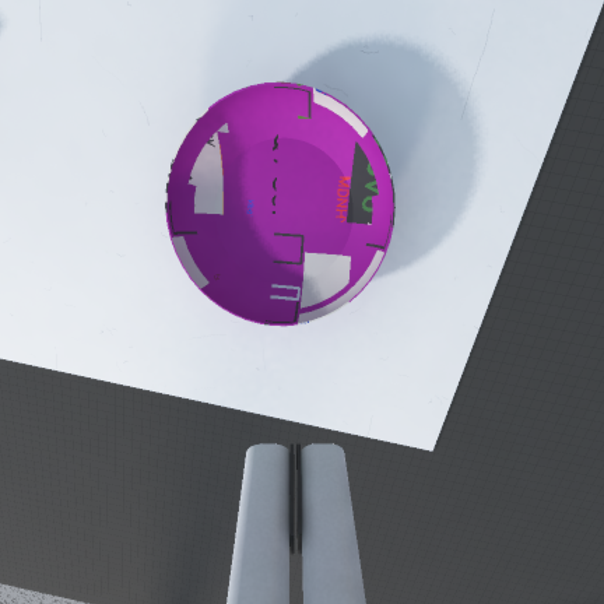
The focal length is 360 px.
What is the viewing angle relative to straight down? 15°
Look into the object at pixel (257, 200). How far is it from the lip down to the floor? 3 centimeters
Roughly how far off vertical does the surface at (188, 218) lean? 40°
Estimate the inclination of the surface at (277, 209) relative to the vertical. 90°
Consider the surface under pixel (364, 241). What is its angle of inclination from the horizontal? 40°
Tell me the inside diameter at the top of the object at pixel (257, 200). 13 centimeters
